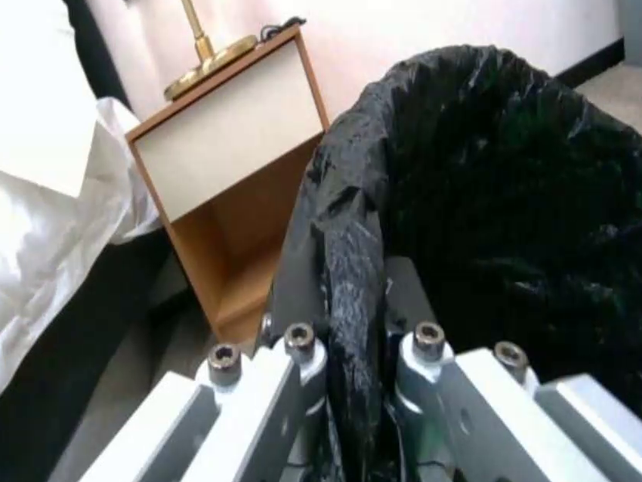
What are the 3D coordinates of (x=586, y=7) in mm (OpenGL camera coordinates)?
(734, 485, -1075)

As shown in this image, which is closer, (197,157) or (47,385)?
(47,385)

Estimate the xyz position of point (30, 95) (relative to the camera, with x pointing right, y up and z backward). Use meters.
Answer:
(-0.368, 0.138, -0.459)

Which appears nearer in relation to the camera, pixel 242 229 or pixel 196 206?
pixel 196 206

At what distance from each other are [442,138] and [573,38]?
1.204 metres

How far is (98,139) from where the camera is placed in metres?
0.573

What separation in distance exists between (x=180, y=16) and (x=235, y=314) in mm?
628

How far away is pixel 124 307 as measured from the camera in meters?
0.738

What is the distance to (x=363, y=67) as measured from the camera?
1.078 meters

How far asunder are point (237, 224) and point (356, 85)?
47.4cm

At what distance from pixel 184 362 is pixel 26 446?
1.699 feet

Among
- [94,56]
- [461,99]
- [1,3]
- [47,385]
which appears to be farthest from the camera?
[94,56]

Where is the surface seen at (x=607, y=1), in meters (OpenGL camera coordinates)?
(0.791, 0.496, -1.076)

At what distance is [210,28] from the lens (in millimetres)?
1020

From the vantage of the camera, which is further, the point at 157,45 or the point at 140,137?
the point at 157,45

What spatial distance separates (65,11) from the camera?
0.865m

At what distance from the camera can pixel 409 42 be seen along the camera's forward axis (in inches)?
42.06

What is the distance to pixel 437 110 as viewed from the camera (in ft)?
0.541

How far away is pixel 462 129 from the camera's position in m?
0.176

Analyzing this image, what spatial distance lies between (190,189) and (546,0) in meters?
1.025

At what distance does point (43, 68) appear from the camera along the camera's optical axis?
18.63 inches

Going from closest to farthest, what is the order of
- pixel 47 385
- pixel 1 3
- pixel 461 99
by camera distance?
pixel 461 99
pixel 47 385
pixel 1 3

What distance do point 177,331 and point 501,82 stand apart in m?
1.104
